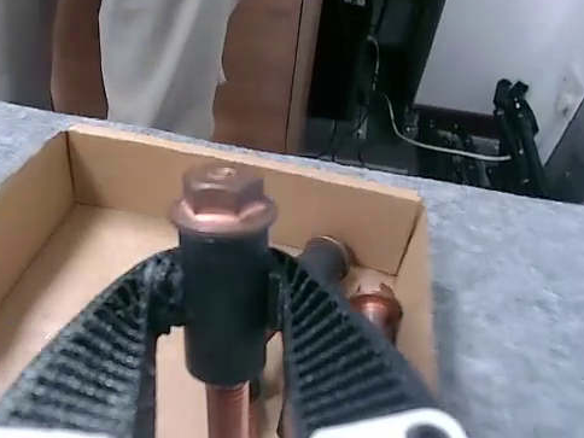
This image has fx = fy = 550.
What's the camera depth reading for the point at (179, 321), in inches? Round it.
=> 5 inches
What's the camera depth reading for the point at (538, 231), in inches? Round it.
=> 11 inches
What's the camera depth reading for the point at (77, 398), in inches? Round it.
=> 3 inches
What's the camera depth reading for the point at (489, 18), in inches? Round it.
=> 41 inches
